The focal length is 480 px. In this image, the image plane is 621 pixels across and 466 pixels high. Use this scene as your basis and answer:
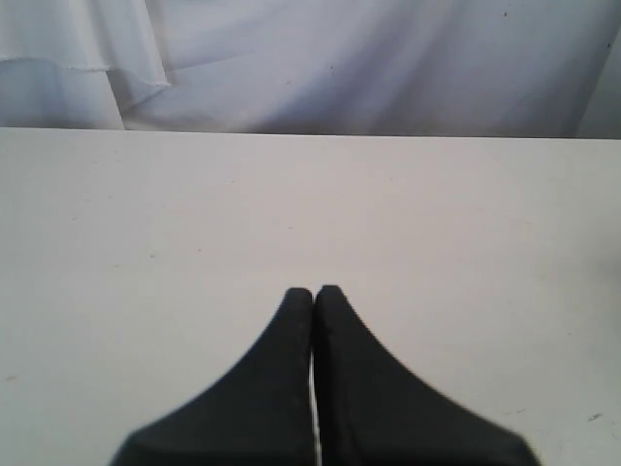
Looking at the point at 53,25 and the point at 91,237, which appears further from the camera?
the point at 53,25

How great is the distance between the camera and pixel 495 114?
86.3 cm

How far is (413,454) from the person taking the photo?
0.171 feet

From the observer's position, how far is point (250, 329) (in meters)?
0.38

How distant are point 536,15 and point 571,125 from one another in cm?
21.5

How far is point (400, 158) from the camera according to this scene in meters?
0.62

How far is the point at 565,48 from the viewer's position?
31.44 inches

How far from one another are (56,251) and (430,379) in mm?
348

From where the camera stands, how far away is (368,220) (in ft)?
1.65

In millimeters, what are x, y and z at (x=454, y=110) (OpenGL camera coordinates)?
(256, 219, -859)

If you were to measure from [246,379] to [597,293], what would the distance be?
42.0 centimetres

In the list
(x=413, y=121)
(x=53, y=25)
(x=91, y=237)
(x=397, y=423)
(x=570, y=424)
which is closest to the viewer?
(x=397, y=423)

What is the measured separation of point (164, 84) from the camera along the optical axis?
2.625ft

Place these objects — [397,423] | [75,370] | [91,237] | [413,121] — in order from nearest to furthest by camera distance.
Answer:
[397,423], [75,370], [91,237], [413,121]

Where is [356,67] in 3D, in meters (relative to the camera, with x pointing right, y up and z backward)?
(0.077, 0.275, -0.800)

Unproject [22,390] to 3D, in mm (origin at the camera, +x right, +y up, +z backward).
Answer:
(-190, -104, -329)

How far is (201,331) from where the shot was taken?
37.4 cm

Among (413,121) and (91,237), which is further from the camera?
(413,121)

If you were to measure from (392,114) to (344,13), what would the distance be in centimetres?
19.4

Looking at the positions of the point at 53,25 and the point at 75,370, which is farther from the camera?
the point at 53,25

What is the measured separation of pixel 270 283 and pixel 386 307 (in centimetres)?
10.0

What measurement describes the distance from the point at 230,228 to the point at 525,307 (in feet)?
0.91

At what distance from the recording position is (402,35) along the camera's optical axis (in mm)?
776
